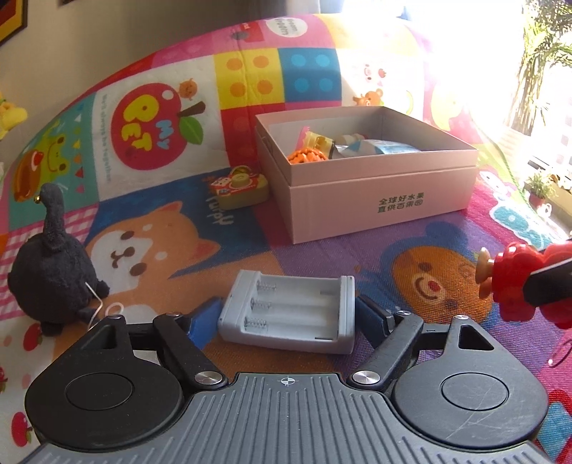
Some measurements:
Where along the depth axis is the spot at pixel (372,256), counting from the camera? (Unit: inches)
Somewhere near 7.9 inches.

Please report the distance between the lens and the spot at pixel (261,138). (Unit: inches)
It's 11.4 inches away.

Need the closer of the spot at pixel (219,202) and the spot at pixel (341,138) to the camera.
It looks like the spot at pixel (219,202) is nearer.

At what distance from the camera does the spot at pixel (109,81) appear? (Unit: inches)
The depth is 11.9 inches.

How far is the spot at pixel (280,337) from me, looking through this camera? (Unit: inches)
Looks like 5.1 inches.

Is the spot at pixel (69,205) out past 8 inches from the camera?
yes

